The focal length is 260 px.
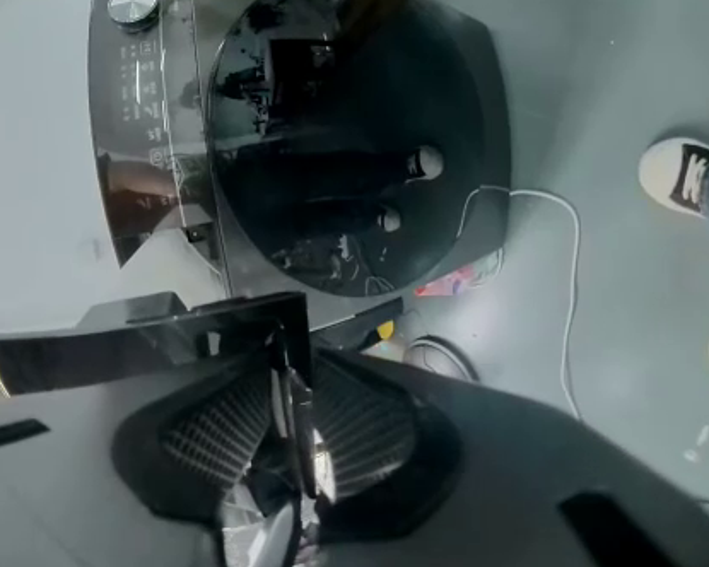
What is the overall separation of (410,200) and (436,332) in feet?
2.05

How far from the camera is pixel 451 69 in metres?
0.46

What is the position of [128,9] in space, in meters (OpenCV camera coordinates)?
(-0.235, -0.296, 0.108)

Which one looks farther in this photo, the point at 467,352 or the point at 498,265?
the point at 467,352

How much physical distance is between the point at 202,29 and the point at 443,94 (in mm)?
529

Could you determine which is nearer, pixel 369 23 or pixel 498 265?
pixel 369 23

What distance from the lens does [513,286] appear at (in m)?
0.76

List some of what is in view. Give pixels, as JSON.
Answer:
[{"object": "washing machine", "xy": [327, 130]}, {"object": "strip", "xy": [147, 342]}]

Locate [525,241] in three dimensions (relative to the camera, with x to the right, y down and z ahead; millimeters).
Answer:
(474, -94, 675)

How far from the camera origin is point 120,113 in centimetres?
16.4

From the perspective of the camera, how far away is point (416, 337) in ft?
3.94

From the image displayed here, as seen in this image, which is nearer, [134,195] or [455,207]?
[134,195]

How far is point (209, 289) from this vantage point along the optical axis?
3.295 ft

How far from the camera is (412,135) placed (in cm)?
58.4

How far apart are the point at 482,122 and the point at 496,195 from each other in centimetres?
18.7

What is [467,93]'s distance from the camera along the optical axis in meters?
0.49

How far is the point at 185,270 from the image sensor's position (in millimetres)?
919

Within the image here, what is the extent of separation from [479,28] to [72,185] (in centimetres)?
140.2
